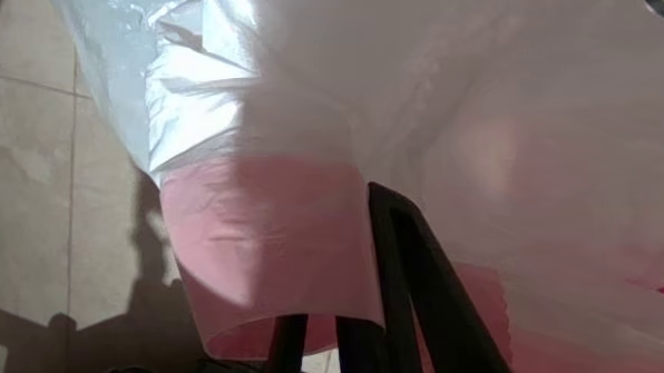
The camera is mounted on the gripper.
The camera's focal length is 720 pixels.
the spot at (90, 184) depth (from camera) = 29.6 inches
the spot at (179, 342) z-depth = 30.8 inches
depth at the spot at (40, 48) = 28.5 inches
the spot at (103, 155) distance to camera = 29.2 inches
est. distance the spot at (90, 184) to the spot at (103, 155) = 1.4 inches
